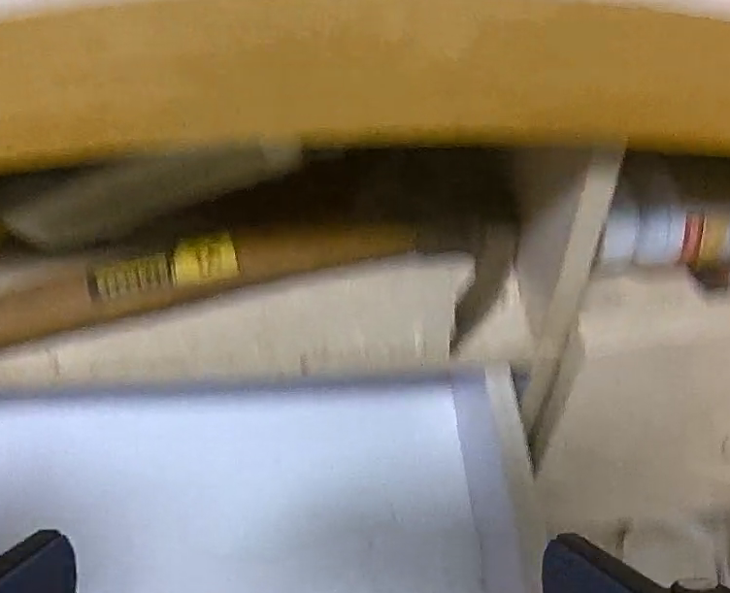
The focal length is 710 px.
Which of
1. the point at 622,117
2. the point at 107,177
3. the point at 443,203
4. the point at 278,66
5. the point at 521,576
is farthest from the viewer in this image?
the point at 443,203

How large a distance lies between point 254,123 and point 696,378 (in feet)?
0.69

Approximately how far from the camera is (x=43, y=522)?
0.33 m

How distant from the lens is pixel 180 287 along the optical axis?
0.30m

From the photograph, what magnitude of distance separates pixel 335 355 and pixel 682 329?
0.14 meters

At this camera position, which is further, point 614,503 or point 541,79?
point 614,503

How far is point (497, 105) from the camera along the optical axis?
20.1 cm

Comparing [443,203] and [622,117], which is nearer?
[622,117]

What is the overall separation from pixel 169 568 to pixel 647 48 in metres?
0.29

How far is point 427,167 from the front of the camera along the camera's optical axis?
0.35 meters

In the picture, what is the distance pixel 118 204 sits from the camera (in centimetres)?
31.7

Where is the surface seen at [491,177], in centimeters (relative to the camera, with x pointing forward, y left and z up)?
(34.5, -6.2, 5.8)

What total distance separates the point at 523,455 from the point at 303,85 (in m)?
0.18

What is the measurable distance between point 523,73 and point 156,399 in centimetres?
27.2

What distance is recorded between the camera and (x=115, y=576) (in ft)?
1.02

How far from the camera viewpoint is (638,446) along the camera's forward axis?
321 millimetres

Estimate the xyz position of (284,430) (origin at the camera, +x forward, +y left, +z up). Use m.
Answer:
(0.372, 0.042, -0.070)

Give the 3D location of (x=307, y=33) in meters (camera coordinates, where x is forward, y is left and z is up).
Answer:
(0.179, 0.014, 0.069)

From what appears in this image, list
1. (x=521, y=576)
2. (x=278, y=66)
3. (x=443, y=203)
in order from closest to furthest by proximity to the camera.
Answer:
(x=278, y=66), (x=521, y=576), (x=443, y=203)

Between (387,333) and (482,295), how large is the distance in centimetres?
4.5

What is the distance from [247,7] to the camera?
17.2cm

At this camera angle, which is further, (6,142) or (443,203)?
(443,203)

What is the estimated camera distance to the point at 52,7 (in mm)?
163
